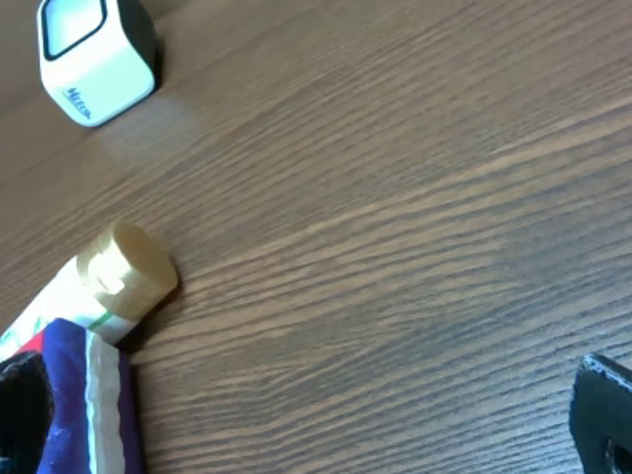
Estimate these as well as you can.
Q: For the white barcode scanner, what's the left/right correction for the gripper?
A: Left 18.2 centimetres
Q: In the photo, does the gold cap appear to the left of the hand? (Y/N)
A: Y
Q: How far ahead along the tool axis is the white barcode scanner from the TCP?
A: 39.9 centimetres
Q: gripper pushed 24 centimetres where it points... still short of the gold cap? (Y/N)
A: N
